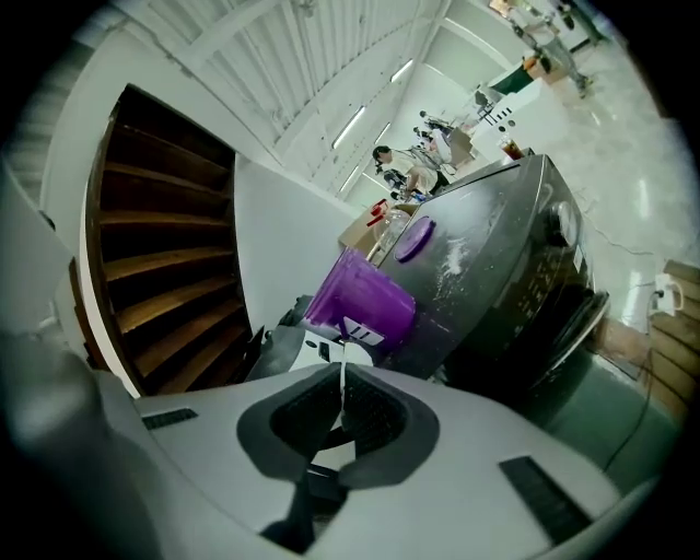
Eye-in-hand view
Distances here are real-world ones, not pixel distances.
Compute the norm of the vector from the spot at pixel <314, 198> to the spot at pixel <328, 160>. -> around 2.78 m
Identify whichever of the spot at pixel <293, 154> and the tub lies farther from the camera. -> the spot at pixel <293, 154>
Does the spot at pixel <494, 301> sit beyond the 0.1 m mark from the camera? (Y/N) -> Y
